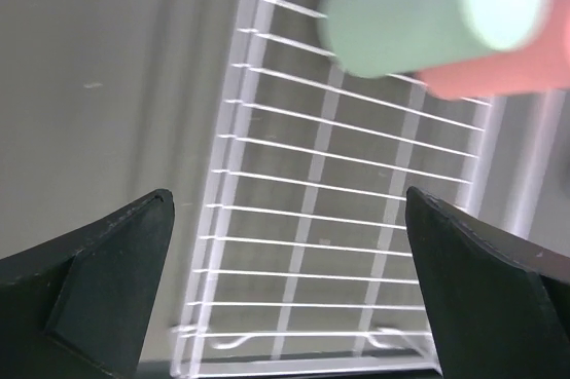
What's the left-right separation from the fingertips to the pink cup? Right by 169 mm
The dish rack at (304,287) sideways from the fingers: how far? Right by 17 mm
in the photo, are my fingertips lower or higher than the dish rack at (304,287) Higher
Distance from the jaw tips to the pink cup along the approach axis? About 117 mm
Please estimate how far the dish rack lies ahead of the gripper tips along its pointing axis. About 67 mm
